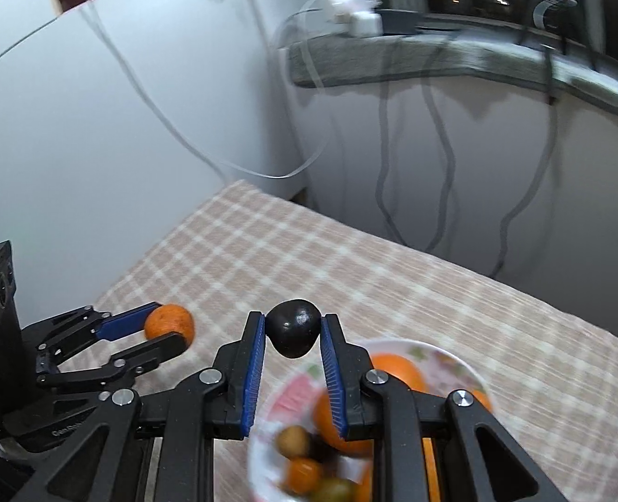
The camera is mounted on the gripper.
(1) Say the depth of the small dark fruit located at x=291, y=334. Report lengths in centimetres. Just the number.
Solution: 12.1
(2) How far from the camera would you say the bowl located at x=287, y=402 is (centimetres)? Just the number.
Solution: 21.2
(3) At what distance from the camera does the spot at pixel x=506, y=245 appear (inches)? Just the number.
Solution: 16.5
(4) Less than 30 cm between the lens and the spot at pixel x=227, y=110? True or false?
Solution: False.
